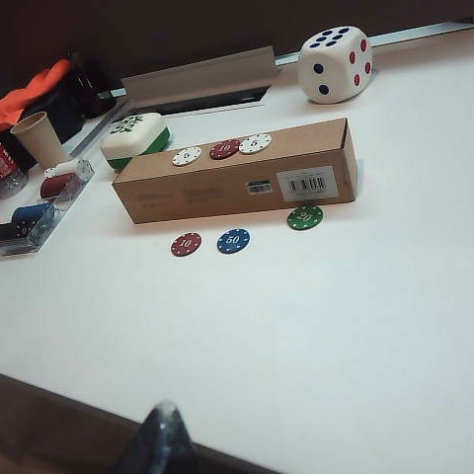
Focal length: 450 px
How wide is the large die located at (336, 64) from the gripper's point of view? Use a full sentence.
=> A grasp on the large die located at (336, 64) requires a jaw opening of about 10.7 cm.
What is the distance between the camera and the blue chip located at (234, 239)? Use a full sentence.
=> The depth at the blue chip located at (234, 239) is 50.2 cm.
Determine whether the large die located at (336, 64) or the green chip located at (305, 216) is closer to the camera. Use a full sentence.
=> Comparing the large die located at (336, 64) and the green chip located at (305, 216), the smaller distance from the camera belongs to the green chip.
